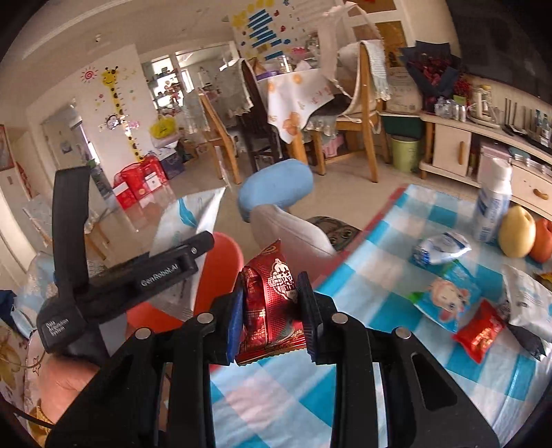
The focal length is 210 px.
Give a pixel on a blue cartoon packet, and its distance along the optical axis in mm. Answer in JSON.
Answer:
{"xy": [445, 296], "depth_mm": 160}

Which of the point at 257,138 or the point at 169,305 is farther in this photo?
the point at 257,138

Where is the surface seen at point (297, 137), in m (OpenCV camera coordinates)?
(0.155, -0.546, 1.234)

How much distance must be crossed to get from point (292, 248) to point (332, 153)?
149.8 cm

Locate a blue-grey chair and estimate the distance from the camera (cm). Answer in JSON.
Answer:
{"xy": [276, 193], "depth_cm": 58.7}

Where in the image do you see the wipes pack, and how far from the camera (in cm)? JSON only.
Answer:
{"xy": [193, 217], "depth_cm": 20.8}

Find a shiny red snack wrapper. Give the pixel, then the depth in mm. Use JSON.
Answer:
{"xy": [273, 300], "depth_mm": 99}

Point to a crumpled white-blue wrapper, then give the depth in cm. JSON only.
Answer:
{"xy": [442, 246], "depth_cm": 22.0}

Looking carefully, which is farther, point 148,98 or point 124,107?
point 148,98

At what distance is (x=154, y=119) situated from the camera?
250.4 centimetres

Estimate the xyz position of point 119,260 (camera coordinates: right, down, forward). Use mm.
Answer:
(-1240, 285, 1376)

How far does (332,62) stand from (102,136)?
3006mm

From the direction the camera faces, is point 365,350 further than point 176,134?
No

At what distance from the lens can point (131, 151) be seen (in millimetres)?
2428

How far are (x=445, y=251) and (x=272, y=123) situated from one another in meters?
1.087

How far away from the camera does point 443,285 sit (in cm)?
17.3

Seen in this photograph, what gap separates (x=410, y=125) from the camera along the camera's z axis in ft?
3.414

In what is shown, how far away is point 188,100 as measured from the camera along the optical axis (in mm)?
1443

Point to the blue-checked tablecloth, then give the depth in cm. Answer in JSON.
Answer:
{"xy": [380, 276], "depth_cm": 24.6}

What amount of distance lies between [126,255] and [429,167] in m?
2.287

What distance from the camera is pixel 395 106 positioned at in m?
1.080

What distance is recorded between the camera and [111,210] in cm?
269.0

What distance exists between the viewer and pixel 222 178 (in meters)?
2.026
